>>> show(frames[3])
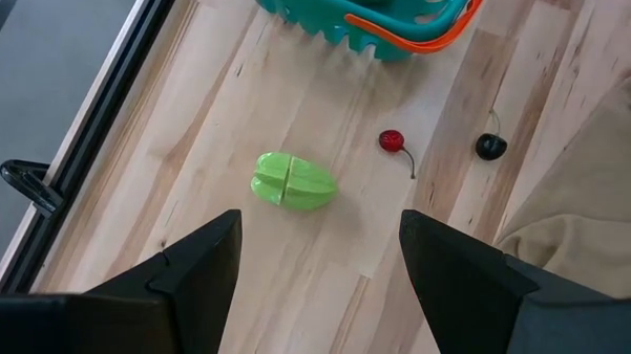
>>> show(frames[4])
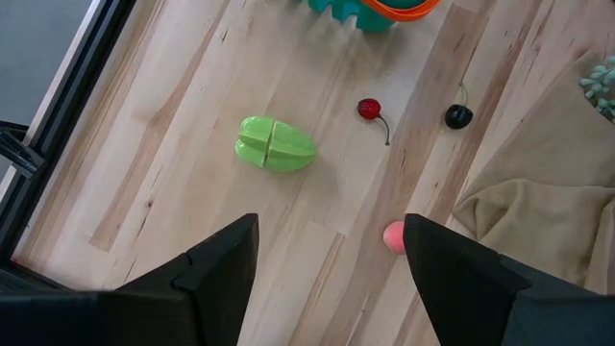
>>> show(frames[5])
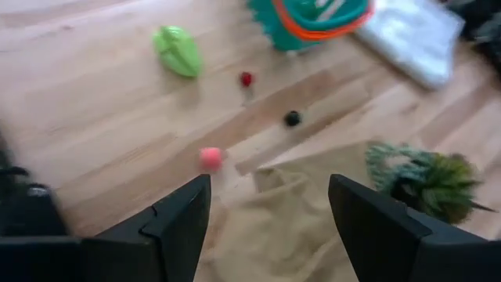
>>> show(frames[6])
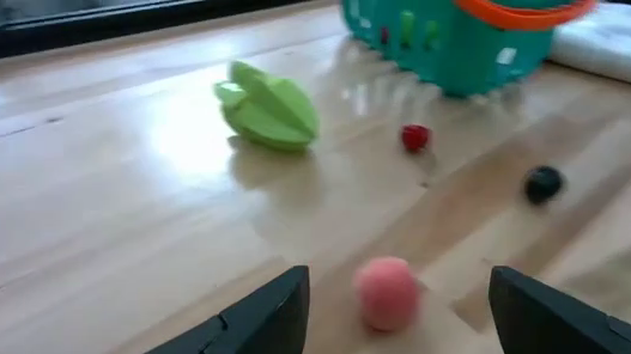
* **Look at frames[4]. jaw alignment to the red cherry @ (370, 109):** 0.051 m right and 0.011 m up.
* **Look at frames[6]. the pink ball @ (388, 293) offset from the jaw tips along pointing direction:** 0.051 m.
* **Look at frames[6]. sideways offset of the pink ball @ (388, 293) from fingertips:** 0.003 m left.
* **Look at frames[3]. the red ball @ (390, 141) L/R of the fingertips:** Right.
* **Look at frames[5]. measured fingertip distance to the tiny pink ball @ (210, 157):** 0.215 m.
